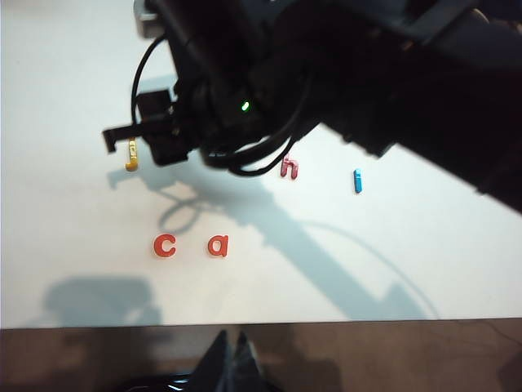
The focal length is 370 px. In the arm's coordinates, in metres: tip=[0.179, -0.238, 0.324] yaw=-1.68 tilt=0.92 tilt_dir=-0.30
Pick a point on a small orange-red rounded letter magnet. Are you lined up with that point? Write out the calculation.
Small orange-red rounded letter magnet: at (161, 238)
Going straight down, the gripper lands at: (165, 345)
Gap right in the picture: about -0.029 m
Gap up in the picture: about 0.106 m
Picture right, in the arm's axes = (cos(yaw), sin(yaw)) = (cos(-1.68), sin(-1.68)) = (-0.109, -0.994)
Picture up, in the arm's axes = (-sin(yaw), cos(yaw)) = (0.994, -0.109)
Move = gap right * picture right + gap up * picture up = -0.029 * (-0.109, -0.994) + 0.106 * (0.994, -0.109) = (0.109, 0.017) m
New position = tip + move = (0.179, -0.238) + (0.109, 0.017) = (0.288, -0.221) m
Length of the move = sqrt(0.109^2 + 0.017^2) = 0.110 m
Lined up (within 0.02 m)? 0.110 >= 0.02, so no
